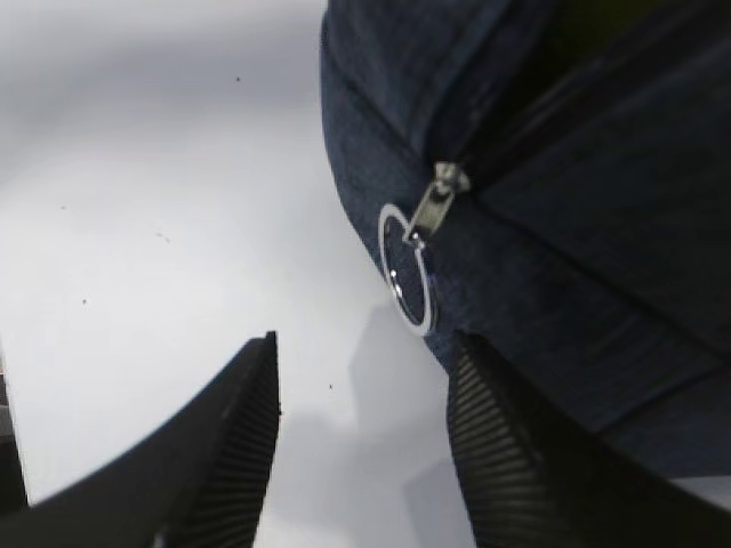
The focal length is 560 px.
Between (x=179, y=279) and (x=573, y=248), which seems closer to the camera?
(x=573, y=248)

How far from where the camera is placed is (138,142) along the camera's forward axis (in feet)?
0.665

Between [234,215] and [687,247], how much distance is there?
0.481 feet

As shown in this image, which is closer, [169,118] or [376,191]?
[376,191]

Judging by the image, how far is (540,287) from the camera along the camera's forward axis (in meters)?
0.106

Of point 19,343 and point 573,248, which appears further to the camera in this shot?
point 19,343

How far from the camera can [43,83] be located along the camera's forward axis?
212mm

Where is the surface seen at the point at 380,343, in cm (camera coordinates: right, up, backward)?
(0.4, -2.8, -17.7)

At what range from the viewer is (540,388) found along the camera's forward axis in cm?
12.5

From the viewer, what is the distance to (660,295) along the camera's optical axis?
0.089 meters

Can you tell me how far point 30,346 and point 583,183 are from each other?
165 mm

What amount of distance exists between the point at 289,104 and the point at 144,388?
0.113 m

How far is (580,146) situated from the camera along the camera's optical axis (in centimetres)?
7.3

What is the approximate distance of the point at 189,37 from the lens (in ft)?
0.737

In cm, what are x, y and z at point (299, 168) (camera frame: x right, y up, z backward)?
(-2.4, 3.1, -20.1)

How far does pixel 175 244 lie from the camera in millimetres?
186

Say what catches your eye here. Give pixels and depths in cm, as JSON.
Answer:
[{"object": "bag", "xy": [594, 206], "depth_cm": 8.0}]

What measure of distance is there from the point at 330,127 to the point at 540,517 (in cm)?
9.9
